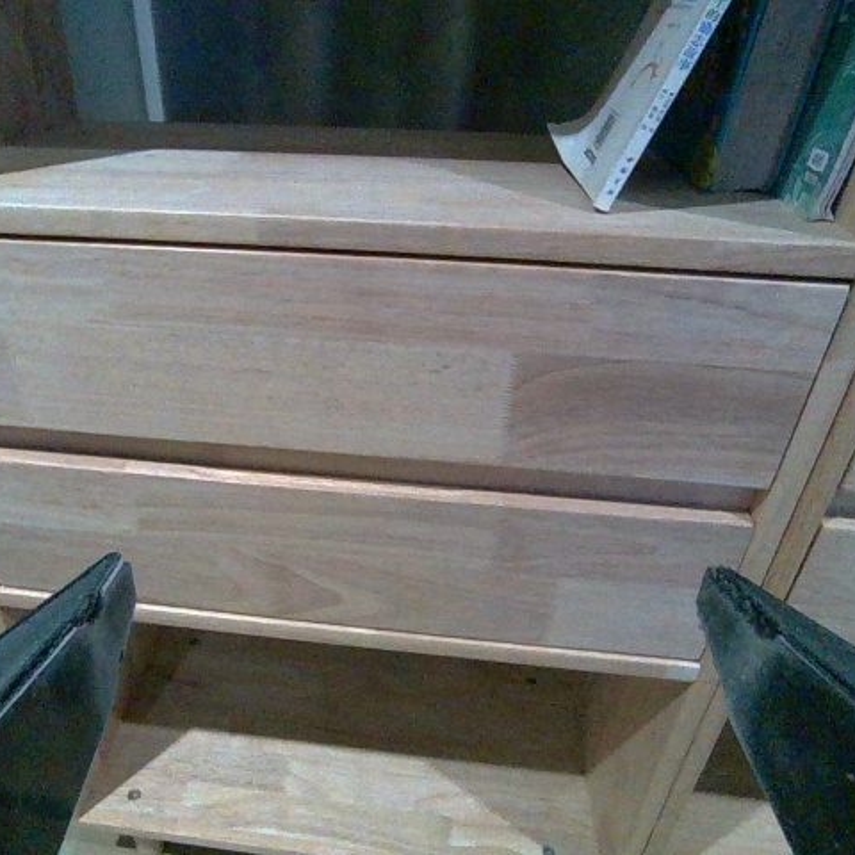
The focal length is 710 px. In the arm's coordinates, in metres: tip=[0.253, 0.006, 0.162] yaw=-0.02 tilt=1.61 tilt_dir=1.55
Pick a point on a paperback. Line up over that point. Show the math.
Paperback: at (643, 97)
Going straight down, the gripper lands at: (397, 770)
Error right in the picture ≈ 0.153 m
Error up in the picture ≈ 0.345 m
Picture right, in the arm's axes = (cos(yaw), sin(yaw)) = (cos(-0.02), sin(-0.02)) = (1.000, -0.020)
Picture up, in the arm's axes = (-sin(yaw), cos(yaw)) = (0.020, 1.000)
Move = error right * picture right + error up * picture up = 0.153 * (1.000, -0.020) + 0.345 * (0.020, 1.000) = (0.160, 0.342) m
Target = tip + move = (0.253, 0.006) + (0.160, 0.342) = (0.413, 0.348) m
Length of the move = sqrt(0.160^2 + 0.342^2) = 0.378 m
Lined up to begin with (within 0.02 m)? 0.378 >= 0.02, so no
